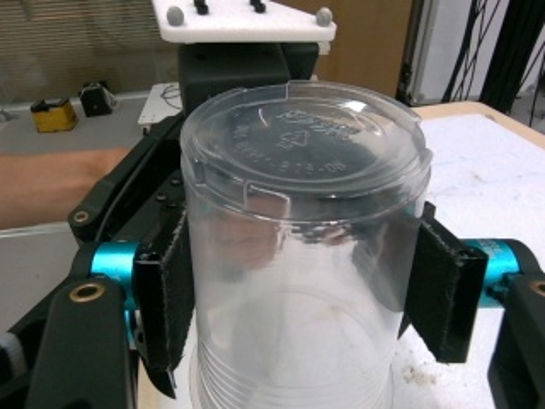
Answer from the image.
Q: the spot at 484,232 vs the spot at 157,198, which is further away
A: spot at 484,232
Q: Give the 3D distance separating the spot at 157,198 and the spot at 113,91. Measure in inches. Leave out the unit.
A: 98.5
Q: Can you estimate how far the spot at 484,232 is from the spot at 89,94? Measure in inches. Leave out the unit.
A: 89.8
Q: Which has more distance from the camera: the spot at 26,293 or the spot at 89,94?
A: spot at 89,94
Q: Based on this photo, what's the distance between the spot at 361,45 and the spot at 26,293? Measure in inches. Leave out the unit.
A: 68.2
